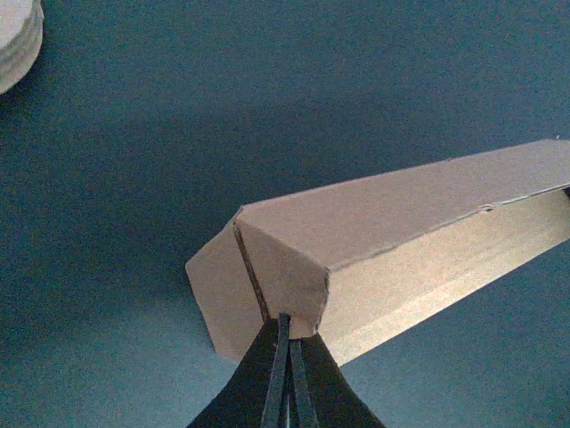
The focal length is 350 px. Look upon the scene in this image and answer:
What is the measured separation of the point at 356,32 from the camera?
270 mm

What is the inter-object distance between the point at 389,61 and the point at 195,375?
26.2 cm

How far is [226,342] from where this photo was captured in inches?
6.20

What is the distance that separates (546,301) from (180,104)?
0.33 meters

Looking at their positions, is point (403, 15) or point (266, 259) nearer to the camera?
point (266, 259)

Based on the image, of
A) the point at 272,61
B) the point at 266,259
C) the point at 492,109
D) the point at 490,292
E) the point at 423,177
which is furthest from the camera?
the point at 492,109

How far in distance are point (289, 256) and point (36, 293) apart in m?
0.13

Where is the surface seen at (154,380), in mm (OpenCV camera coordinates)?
(-63, 78, 166)

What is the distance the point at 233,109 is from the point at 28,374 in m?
0.17

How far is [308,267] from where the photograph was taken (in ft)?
0.28

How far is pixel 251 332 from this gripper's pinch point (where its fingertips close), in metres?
0.03

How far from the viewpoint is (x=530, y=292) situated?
29.0cm

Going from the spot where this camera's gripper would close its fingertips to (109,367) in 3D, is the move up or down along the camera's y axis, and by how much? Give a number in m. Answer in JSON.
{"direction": "down", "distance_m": 0.037}

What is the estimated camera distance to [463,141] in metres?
0.29

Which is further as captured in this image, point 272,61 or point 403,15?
point 403,15

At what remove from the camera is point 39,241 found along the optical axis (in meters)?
0.16

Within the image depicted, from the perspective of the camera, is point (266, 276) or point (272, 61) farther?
point (272, 61)

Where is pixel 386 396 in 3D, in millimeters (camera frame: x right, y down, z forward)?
(63, 111, 215)

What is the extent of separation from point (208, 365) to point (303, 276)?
0.379 feet

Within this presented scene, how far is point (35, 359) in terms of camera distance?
14.9 centimetres

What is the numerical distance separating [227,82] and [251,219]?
0.14 metres

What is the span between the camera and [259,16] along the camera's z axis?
236 millimetres

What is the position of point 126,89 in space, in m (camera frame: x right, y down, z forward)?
(-0.087, -0.069, 0.189)

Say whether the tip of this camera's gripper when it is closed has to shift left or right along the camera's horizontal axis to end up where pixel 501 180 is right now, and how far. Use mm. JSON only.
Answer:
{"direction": "right", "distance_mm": 90}

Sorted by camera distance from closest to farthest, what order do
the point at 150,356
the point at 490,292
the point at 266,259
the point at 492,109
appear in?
the point at 266,259, the point at 150,356, the point at 490,292, the point at 492,109

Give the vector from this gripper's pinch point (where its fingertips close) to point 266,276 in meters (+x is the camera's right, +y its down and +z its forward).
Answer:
(-0.006, -0.016, 0.007)

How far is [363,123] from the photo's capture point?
0.831 ft
